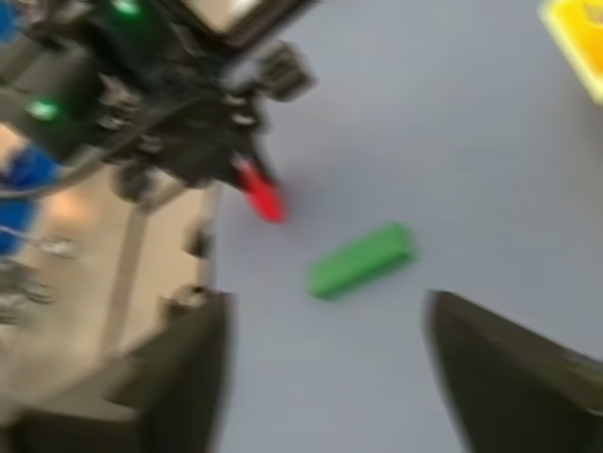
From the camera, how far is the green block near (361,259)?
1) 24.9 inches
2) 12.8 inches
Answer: 2)
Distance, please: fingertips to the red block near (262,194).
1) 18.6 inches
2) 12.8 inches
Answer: 2)
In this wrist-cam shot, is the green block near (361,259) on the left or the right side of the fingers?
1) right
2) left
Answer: 1)
